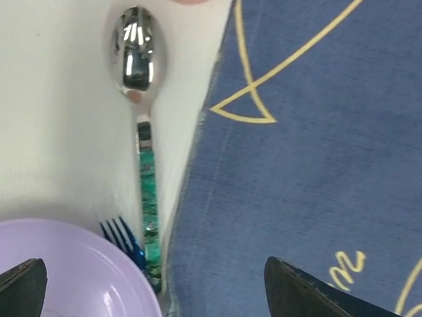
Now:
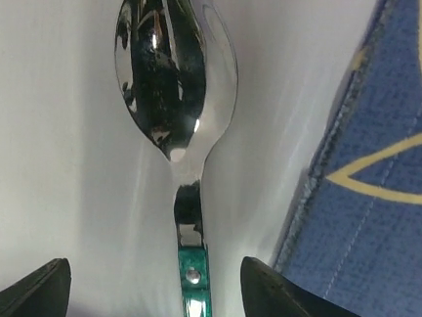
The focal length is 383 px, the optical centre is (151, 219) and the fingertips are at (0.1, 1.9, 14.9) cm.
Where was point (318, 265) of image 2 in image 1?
[210, 158]
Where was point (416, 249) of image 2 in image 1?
[252, 145]
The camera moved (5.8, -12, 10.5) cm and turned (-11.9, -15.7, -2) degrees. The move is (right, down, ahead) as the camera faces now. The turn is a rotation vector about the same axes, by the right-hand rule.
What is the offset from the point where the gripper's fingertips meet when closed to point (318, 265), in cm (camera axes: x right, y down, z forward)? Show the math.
Match in image 1: (210, 158)
Lens distortion: small
With the camera's turn undone = (210, 158) rotated by (11.9, 15.7, 2) degrees = (337, 67)
Shift in y = 67 - 265 = -198 px
Pixels from centre = 67 - 219 = -152 px
Depth = (focal length × move down - pixels from centre × move ahead) / shift = (383 × (-12) - (-152) × 10.5) / (-198) = (-4596 - (-1596)) / (-198) = -3000 / (-198) = 15.2 cm
Right of the camera = (x - centre x) × depth / focal length = (318 - 151) × 15.2 / 383 = 6.6 cm
Down from the camera = (y - centre y) × depth / focal length = (265 - 219) × 15.2 / 383 = 1.8 cm
Offset = (right, down, depth) - fingertips = (6.6, 1.8, 15.2) - (0.1, 1.9, 14.9) = (6.5, -0.1, 0.3) cm
Between the fingers? no
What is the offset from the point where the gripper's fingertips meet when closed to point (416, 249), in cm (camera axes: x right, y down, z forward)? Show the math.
Match in image 1: (252, 145)
Lens distortion: small
With the camera's turn undone = (252, 145) rotated by (11.9, 15.7, 2) degrees = (394, 48)
Shift in y = 48 - 249 = -201 px
Pixels from centre = 48 - 219 = -171 px
Depth = (focal length × move down - pixels from centre × move ahead) / shift = (383 × (-12) - (-171) × 10.5) / (-201) = (-4596 - (-1795.5)) / (-201) = -2800.5 / (-201) = 13.9 cm
Right of the camera ≈ 9.8 cm
Down from the camera ≈ 1.1 cm
Offset = (right, down, depth) - fingertips = (9.8, 1.1, 13.9) - (0.1, 1.9, 14.9) = (9.7, -0.8, -1.0) cm
Between the fingers? no
